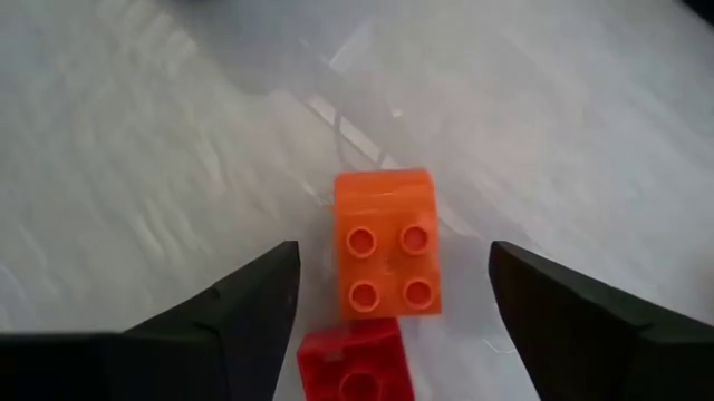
The estimated depth of the small orange four-stud plastic brick @ (385, 202) from the camera is 11.3cm.
The longest side of the small orange four-stud plastic brick @ (385, 202) is approximately 4.7cm.
The real-world width of the small orange four-stud plastic brick @ (385, 202) is close to 3.1cm.
